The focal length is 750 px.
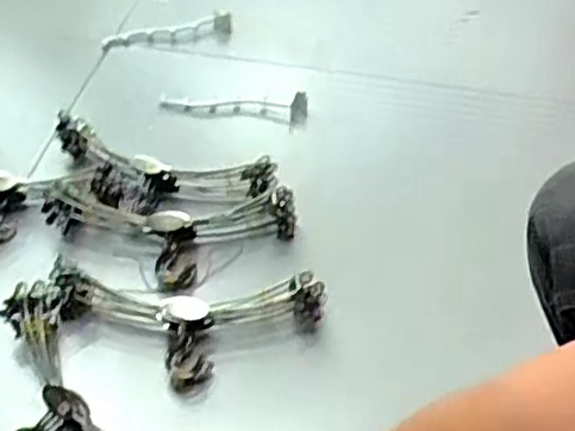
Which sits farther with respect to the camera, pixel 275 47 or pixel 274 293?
pixel 275 47

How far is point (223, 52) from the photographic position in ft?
3.869

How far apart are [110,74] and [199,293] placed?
21.77 inches

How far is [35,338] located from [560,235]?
0.508m

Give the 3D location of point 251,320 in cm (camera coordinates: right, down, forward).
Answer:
(-3.7, 11.0, 78.3)

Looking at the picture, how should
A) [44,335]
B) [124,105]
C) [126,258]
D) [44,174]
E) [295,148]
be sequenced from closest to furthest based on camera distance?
[44,335], [126,258], [44,174], [295,148], [124,105]

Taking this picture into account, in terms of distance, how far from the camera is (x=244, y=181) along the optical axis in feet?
2.954

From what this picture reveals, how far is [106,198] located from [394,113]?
45.6cm

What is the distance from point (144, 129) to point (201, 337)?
2.099ft

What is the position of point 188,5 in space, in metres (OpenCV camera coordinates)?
(-0.171, -0.364, 1.292)

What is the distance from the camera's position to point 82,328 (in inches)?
31.76

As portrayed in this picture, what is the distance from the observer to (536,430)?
311 mm

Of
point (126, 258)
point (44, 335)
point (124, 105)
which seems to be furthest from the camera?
point (124, 105)

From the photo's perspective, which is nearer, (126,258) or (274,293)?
(274,293)

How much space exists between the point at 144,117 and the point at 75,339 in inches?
23.45

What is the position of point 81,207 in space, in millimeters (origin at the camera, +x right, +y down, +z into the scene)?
(-237, -9, 857)

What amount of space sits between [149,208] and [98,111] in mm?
479

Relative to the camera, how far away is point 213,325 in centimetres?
78.2

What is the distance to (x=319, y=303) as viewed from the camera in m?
0.782

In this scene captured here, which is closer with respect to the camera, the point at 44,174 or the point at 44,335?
the point at 44,335

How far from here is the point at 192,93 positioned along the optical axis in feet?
4.070

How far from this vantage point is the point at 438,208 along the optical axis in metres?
1.292

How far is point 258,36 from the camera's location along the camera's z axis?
4.386 ft
